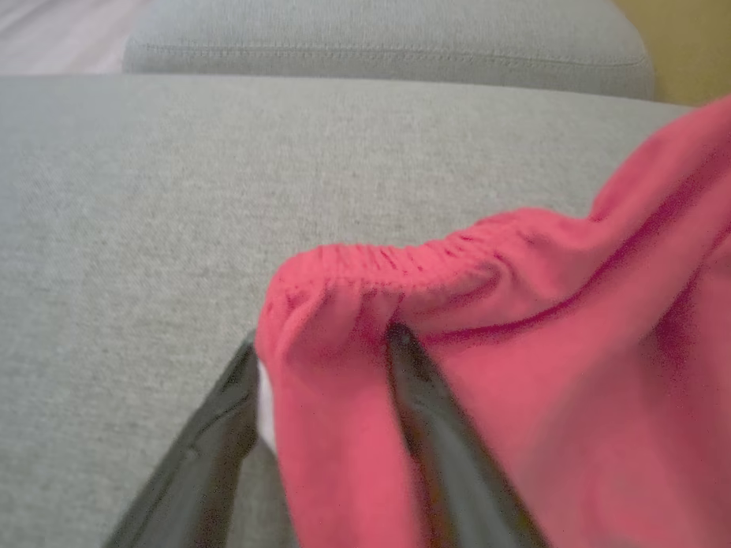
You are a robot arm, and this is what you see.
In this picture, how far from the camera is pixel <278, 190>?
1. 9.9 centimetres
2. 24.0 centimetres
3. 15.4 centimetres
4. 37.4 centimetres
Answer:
3
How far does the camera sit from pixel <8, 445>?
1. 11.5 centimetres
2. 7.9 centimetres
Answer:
2
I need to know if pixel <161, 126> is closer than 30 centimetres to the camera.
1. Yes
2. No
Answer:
1
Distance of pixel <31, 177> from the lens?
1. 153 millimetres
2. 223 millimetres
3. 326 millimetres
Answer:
1
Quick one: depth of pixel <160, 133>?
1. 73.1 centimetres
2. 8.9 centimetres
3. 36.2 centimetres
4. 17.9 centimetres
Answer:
4
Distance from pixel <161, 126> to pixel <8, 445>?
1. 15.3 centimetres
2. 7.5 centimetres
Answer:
1
